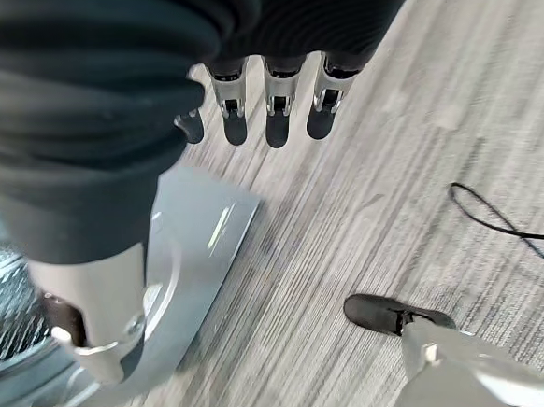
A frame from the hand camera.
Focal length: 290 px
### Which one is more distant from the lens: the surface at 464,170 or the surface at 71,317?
the surface at 464,170

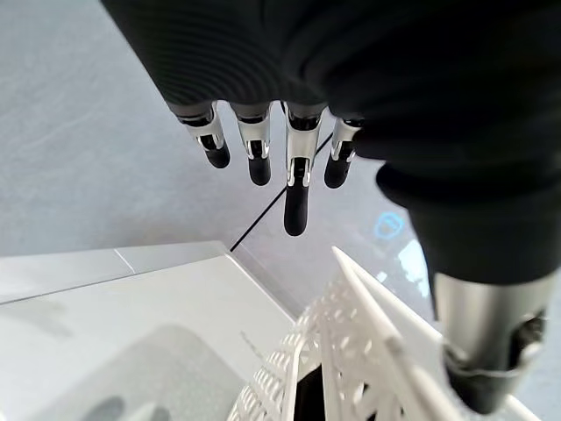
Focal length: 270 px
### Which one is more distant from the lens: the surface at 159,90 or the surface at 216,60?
the surface at 159,90

